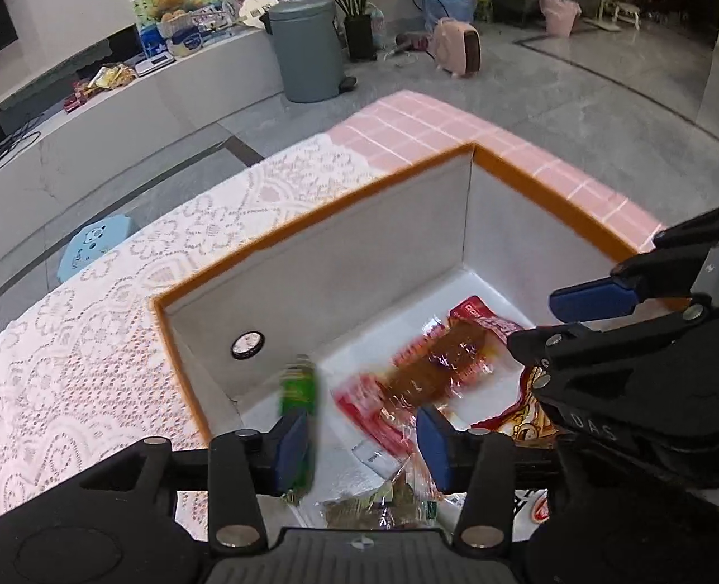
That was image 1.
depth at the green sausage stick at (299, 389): 25.1 centimetres
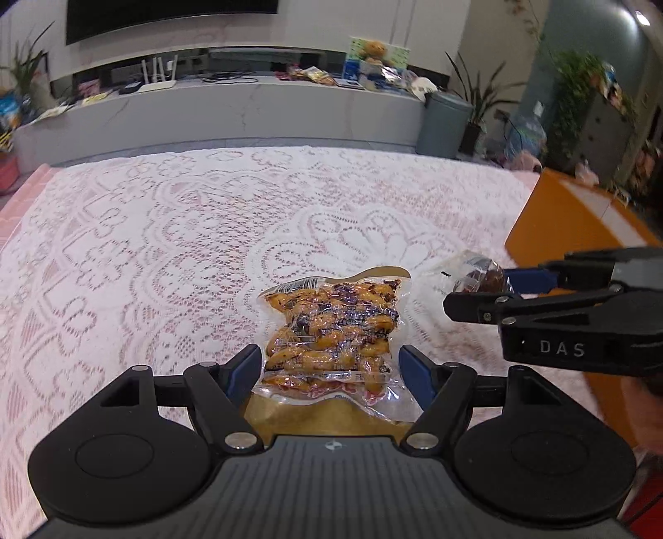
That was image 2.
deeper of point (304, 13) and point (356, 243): Point (304, 13)
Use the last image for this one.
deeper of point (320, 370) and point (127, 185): Point (127, 185)
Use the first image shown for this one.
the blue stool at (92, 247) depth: 82.0 centimetres
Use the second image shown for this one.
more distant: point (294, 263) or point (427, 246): Point (427, 246)
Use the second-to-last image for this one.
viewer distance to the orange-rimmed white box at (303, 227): 21.0 centimetres
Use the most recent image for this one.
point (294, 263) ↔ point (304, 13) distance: 167.9 centimetres
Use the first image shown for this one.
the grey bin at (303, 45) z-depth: 128.3 centimetres
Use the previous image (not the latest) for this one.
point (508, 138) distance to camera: 44.6 centimetres
